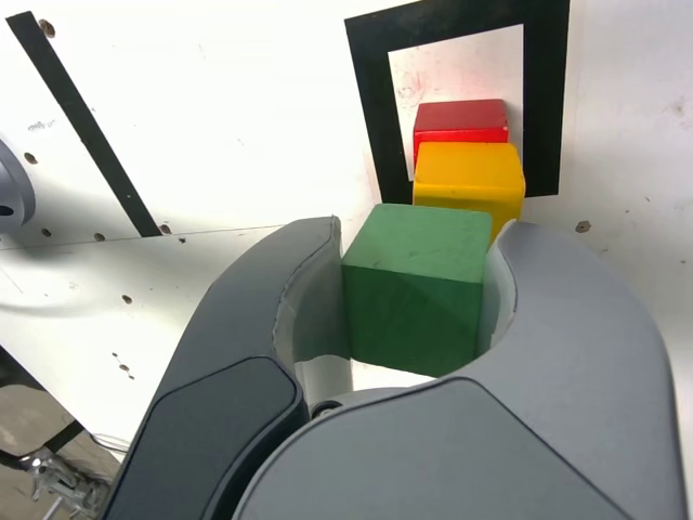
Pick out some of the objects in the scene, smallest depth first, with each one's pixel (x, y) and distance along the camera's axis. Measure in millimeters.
- yellow cube: [488, 178]; 155 mm
- red cube: [482, 120]; 186 mm

